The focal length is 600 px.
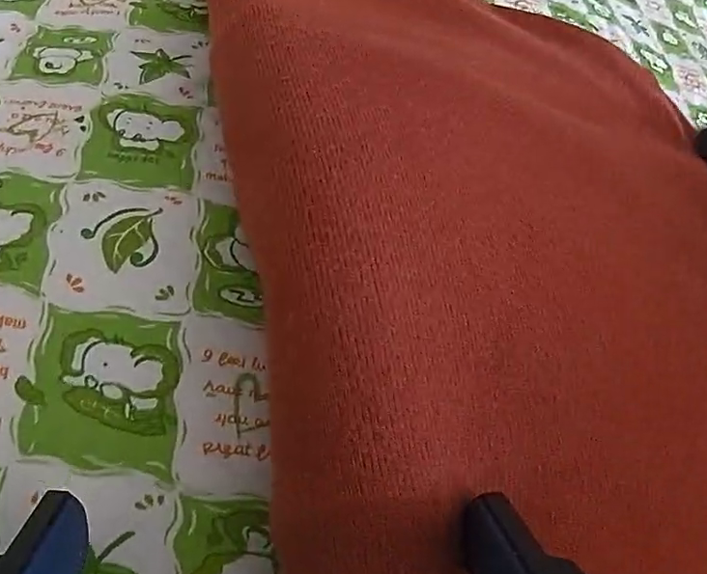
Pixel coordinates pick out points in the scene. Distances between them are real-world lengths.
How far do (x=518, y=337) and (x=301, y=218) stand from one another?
0.196ft

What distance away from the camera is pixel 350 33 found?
19.6cm

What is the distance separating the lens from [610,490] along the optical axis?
0.438ft

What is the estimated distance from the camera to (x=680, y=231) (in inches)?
8.18

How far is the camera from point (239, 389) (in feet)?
0.510

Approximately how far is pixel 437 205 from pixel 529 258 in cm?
3.0

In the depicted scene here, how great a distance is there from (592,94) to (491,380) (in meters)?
0.176

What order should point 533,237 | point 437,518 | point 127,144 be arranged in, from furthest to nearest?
point 127,144, point 533,237, point 437,518

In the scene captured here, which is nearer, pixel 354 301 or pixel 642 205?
pixel 354 301

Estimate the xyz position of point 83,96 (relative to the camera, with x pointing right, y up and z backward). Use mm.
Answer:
(-99, 74, -201)

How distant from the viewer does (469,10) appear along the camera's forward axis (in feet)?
0.836

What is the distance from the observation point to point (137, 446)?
136 mm

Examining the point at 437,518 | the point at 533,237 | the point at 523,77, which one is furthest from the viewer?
the point at 523,77

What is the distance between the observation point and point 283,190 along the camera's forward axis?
143mm

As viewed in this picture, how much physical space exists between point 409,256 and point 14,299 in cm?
10.7

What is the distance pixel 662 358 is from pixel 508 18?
191 millimetres

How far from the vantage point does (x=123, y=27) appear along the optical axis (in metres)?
0.231

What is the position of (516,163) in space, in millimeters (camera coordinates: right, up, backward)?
(52, 40, -183)

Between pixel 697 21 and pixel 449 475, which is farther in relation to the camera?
pixel 697 21

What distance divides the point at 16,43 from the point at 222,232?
0.133 metres

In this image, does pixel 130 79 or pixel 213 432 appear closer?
pixel 213 432

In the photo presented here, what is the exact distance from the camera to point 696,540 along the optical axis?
136 millimetres

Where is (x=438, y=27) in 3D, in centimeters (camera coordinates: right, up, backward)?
(3.8, 10.9, -23.2)
